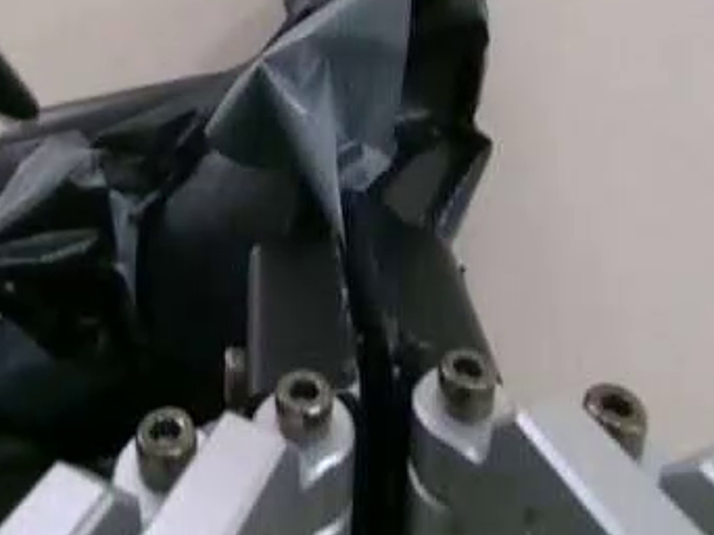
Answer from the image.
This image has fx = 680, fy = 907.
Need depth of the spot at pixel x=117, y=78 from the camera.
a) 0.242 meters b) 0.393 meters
b
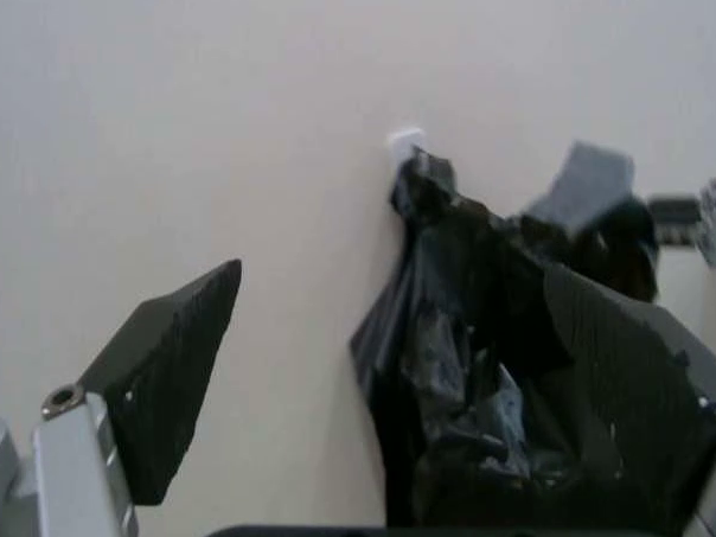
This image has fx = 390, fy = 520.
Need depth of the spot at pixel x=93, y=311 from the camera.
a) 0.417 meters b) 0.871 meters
a
